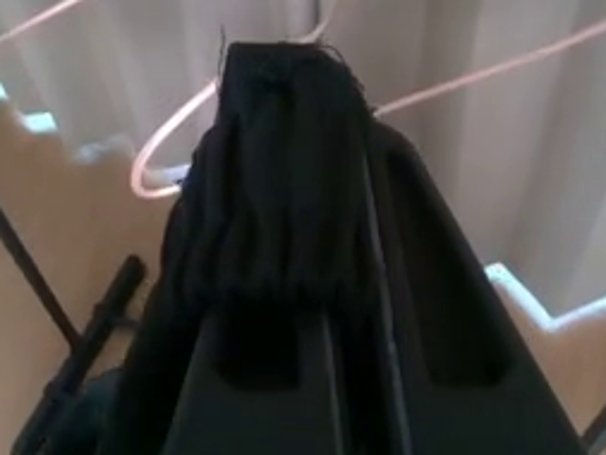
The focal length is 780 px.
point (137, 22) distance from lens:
46.2 inches
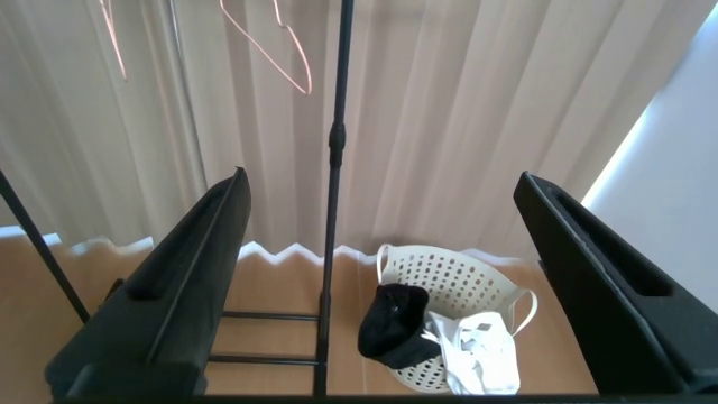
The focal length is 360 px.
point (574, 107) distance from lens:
45.2 inches
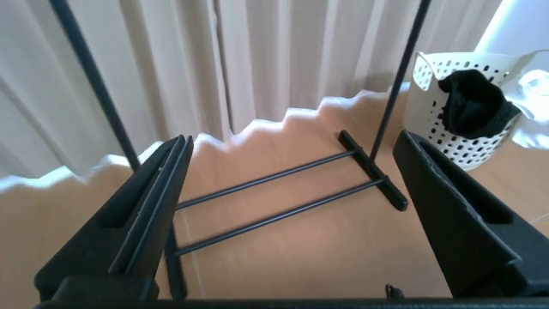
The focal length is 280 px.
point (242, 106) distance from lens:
45.0 inches
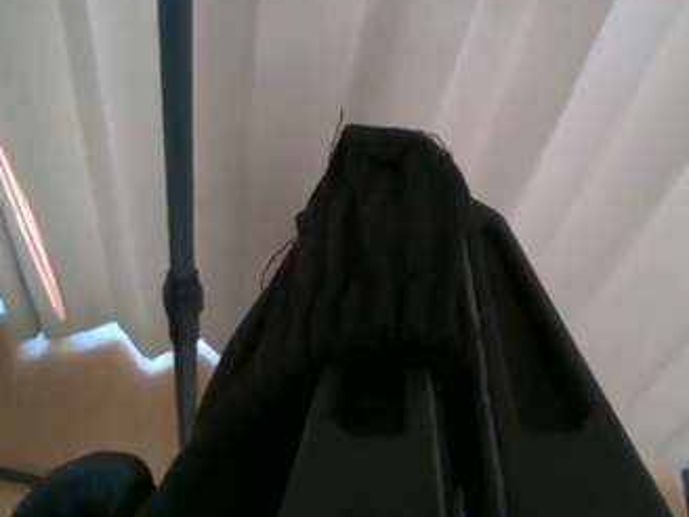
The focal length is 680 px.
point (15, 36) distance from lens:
35.8 inches
